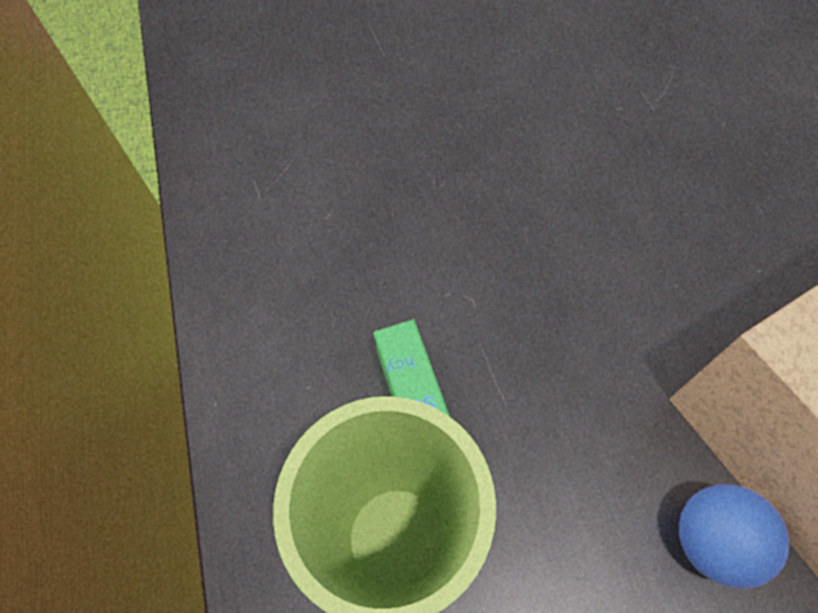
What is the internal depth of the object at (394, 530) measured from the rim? 9.6 cm
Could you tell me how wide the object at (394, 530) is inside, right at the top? 5.8 cm
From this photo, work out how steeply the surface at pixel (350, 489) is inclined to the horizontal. 81°
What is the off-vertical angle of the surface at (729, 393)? 0°
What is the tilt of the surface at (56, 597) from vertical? 0°
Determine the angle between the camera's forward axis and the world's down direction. 26°
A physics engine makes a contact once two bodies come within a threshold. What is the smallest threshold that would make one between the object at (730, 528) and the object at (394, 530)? 8.8 cm
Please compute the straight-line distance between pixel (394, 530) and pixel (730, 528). 13.5 cm
